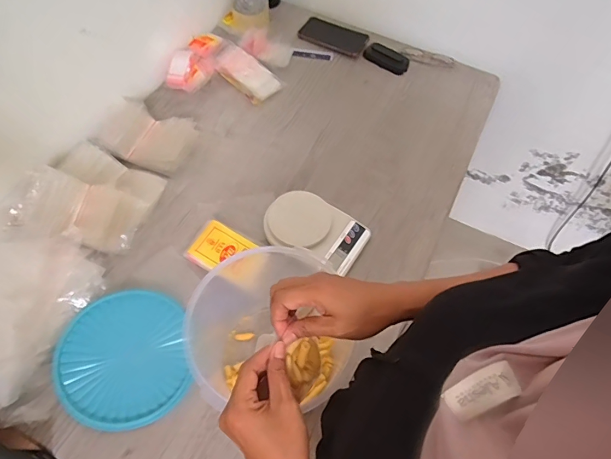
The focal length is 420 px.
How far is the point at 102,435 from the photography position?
595mm

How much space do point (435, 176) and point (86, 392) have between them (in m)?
0.736

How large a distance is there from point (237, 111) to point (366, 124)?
283 millimetres

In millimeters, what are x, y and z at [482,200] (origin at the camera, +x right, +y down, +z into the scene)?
(587, -95, 1391)

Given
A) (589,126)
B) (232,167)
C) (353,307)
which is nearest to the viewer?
(353,307)

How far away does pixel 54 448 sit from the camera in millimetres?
600

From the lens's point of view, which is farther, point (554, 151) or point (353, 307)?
point (554, 151)

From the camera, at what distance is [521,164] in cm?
122.4

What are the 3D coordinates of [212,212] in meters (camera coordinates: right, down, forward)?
(-0.177, -0.031, 0.793)

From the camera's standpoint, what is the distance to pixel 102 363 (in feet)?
2.098

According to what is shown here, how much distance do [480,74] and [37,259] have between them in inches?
39.22

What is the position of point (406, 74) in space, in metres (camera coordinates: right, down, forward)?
(0.234, -0.359, 0.979)

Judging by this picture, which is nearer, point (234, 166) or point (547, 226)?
point (234, 166)

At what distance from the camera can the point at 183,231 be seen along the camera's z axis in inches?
30.11

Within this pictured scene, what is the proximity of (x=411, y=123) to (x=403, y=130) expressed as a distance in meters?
0.033

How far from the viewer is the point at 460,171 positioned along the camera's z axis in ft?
2.899

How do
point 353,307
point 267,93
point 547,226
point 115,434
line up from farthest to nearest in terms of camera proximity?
point 547,226, point 267,93, point 115,434, point 353,307

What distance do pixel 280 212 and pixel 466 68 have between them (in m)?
0.602

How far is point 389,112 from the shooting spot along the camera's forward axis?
92.4 centimetres

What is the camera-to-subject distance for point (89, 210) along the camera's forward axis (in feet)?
2.393

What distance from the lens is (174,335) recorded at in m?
0.663

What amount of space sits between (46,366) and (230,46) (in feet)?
2.389

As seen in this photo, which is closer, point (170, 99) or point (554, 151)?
point (170, 99)
